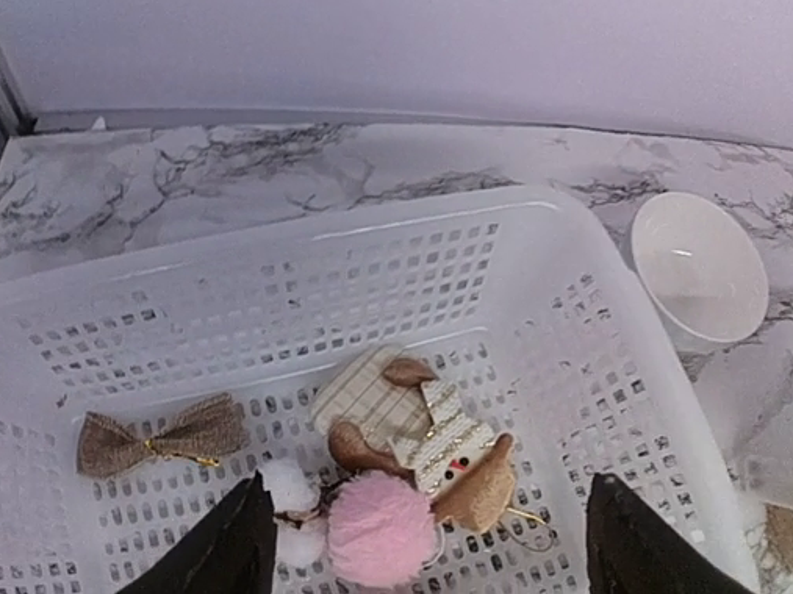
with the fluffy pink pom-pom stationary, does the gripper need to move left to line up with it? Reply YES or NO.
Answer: YES.
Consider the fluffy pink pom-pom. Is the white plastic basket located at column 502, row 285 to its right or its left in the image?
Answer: Right.
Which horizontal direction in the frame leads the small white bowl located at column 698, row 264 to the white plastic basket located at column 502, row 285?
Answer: Left.
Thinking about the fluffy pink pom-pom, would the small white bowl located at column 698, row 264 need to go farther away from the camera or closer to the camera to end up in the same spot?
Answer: Closer.
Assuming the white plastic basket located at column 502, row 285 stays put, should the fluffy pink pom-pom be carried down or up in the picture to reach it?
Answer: Up.
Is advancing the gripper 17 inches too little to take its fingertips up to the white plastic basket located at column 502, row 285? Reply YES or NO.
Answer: NO.
